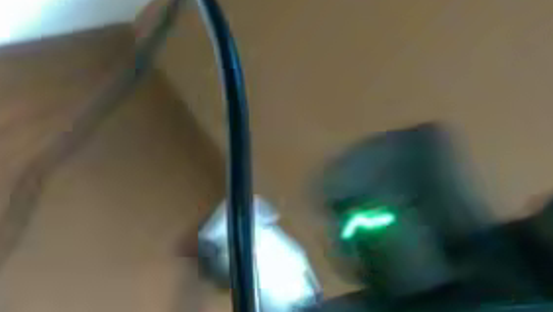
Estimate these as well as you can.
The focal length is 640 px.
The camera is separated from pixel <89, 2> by 86cm.
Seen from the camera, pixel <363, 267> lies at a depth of 30cm.
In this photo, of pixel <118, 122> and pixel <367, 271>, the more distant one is pixel <118, 122>.
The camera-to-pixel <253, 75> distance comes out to 100cm.
